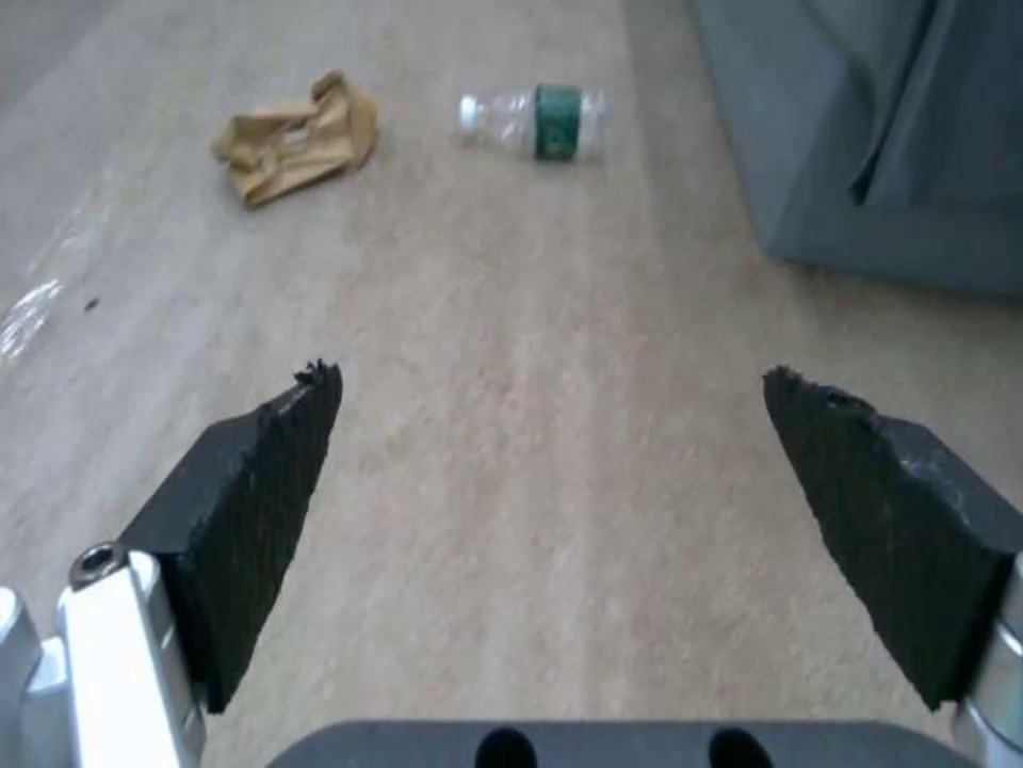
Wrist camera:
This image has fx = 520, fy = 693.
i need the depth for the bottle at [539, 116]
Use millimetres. around 604 mm
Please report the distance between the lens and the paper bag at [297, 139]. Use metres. around 0.553 m
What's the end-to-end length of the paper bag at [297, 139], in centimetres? around 16.8 cm
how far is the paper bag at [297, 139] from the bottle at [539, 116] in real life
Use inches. around 10.6 in
